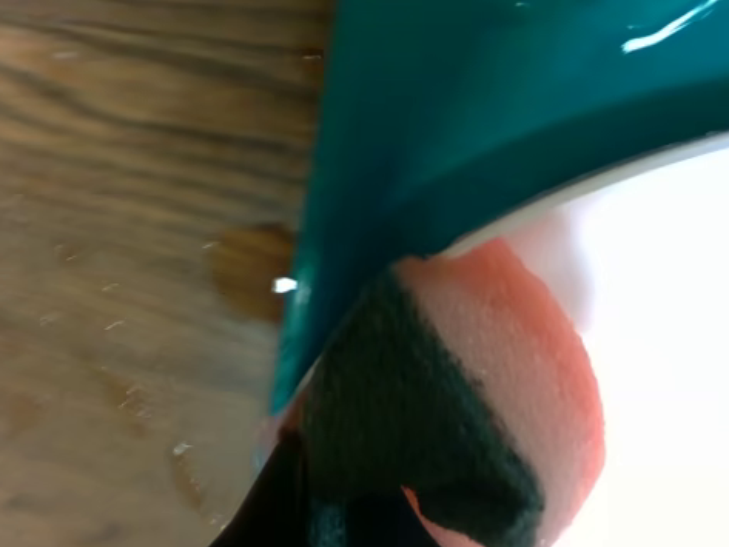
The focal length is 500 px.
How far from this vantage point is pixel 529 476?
8.1 centimetres

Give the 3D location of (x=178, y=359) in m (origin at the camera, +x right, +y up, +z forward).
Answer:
(-0.047, -0.022, 0.122)

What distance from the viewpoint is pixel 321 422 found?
7.7cm

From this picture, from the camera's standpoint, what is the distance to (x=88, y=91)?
0.294 ft

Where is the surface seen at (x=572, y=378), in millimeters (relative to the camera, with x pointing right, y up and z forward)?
(38, -20, 96)

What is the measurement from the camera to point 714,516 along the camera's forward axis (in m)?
0.118

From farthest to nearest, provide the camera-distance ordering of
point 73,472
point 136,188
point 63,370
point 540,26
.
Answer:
point 73,472 > point 63,370 > point 136,188 > point 540,26

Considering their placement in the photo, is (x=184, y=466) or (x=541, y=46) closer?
(x=541, y=46)

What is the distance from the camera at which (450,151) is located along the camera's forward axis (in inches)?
3.31

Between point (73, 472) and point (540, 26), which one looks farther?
point (73, 472)

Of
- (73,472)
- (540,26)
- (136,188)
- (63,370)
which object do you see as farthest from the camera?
(73,472)

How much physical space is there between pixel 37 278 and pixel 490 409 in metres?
0.107

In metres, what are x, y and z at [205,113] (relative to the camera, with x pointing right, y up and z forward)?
(-0.029, 0.029, 0.089)

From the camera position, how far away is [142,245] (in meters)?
0.106

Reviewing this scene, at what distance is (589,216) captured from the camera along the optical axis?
8.8 centimetres

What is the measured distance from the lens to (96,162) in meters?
0.097

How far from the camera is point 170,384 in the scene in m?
0.127

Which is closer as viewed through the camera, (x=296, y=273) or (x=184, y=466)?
(x=296, y=273)

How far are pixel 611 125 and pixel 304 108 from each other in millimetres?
49

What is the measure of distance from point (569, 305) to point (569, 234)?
15 mm

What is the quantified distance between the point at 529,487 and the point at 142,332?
9.1 cm

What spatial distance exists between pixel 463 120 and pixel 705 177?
0.126 ft

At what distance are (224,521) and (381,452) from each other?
107mm
